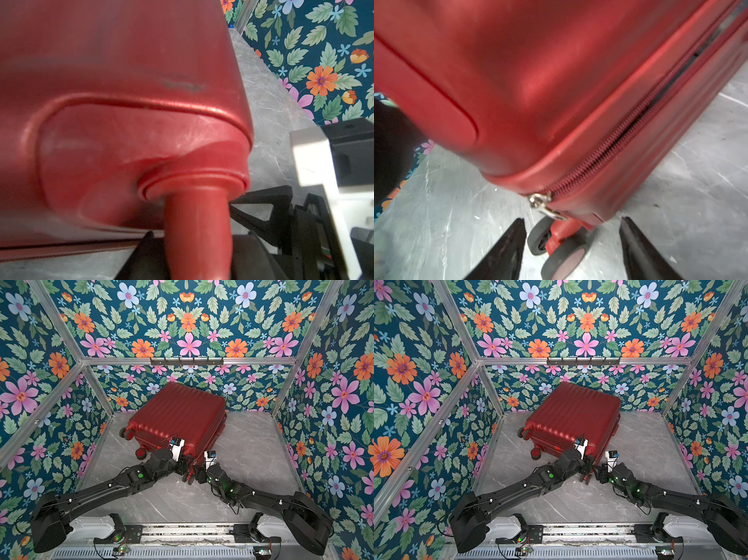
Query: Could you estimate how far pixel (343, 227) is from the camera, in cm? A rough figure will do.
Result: Roughly 11cm
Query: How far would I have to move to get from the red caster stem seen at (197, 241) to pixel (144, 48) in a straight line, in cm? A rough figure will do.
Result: Roughly 6cm
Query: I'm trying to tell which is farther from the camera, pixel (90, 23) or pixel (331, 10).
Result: Pixel (331, 10)
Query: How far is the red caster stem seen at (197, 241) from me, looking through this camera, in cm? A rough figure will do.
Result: Roughly 6cm
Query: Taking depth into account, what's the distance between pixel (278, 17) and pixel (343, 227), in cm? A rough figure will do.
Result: Roughly 67cm
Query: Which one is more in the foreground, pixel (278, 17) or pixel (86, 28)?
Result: Pixel (86, 28)
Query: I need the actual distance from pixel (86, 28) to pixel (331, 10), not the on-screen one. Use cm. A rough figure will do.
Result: Roughly 65cm
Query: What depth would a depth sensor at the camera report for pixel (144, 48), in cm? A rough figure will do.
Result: Roughly 6cm
